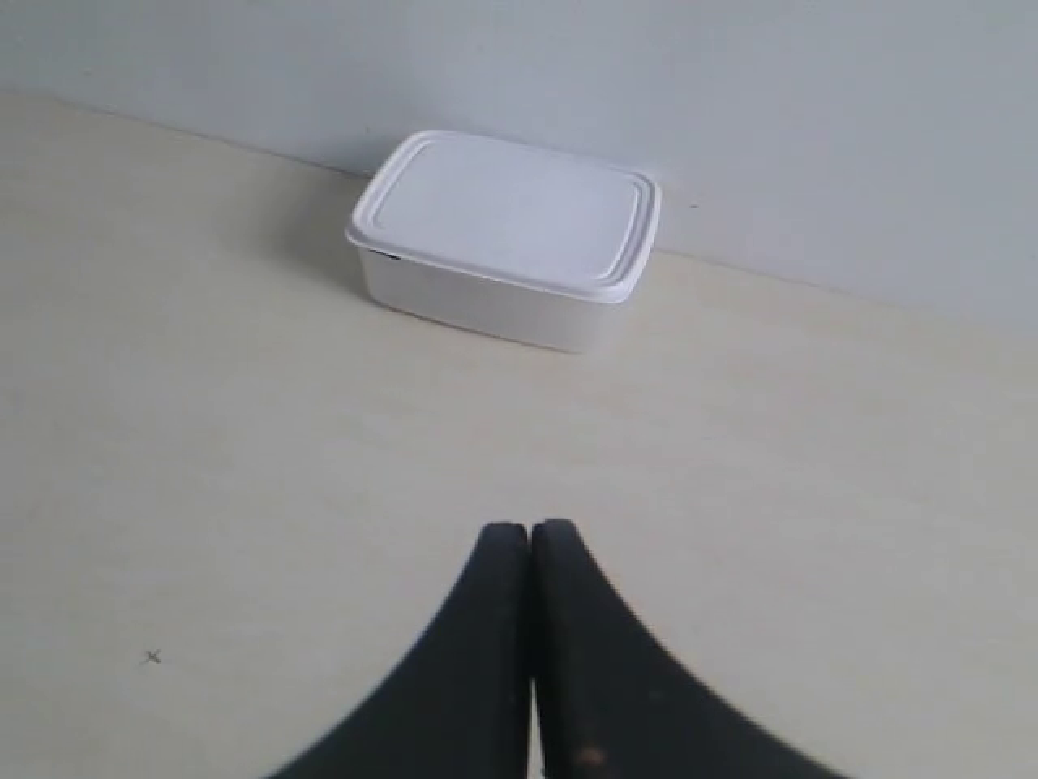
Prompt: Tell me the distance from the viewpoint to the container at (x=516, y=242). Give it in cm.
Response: 49.7 cm

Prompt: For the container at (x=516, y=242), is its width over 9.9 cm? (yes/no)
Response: yes

